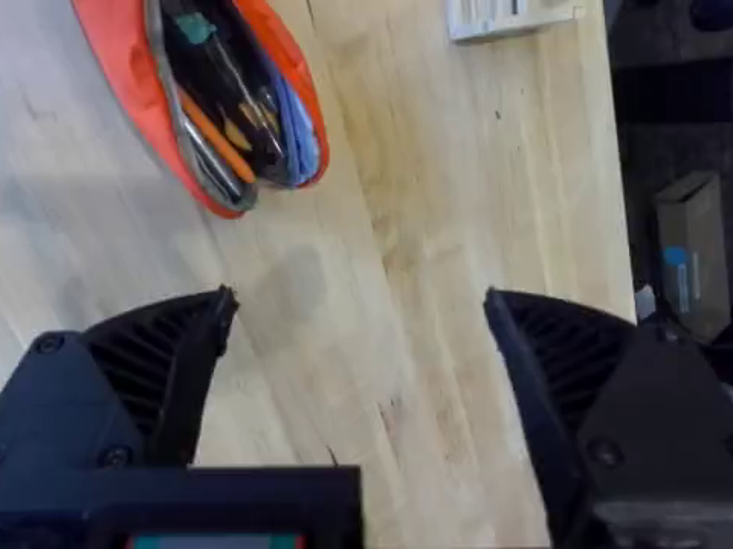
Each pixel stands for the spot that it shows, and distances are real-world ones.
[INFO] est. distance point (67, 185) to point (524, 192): 41.7 cm
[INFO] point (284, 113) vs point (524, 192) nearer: point (284, 113)
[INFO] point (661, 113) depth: 154.4 cm
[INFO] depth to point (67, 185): 37.6 cm
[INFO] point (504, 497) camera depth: 65.7 cm
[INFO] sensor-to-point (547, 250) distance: 60.8 cm
